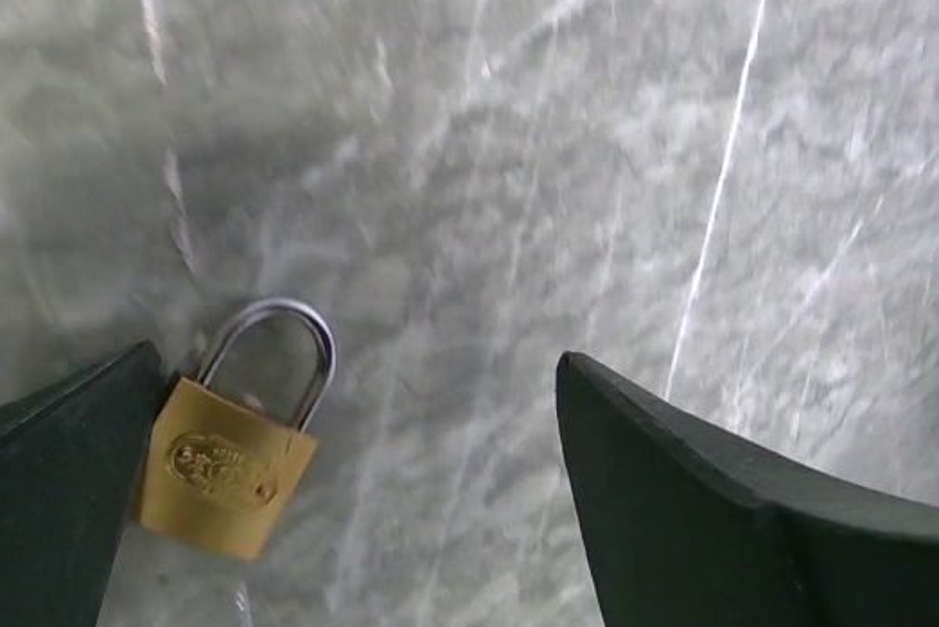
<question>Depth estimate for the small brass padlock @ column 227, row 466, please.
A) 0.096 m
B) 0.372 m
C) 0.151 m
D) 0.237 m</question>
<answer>C</answer>
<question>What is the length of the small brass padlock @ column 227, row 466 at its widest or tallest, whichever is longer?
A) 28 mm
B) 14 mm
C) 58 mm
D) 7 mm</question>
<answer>C</answer>
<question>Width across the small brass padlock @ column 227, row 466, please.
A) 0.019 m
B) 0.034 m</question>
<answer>B</answer>
